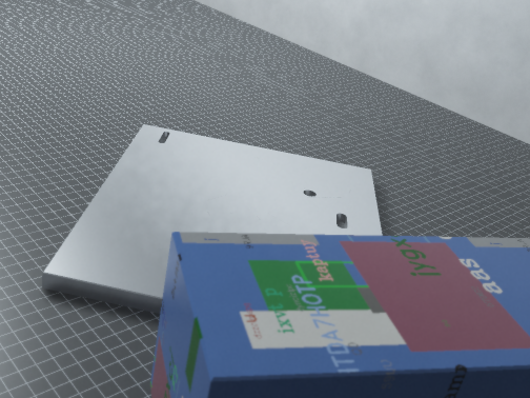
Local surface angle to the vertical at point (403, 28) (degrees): 0°
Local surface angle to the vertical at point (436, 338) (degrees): 90°
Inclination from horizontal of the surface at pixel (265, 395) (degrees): 90°
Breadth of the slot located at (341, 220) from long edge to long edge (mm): 7 millimeters
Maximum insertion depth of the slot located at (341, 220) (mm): 6 millimeters
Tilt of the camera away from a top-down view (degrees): 62°
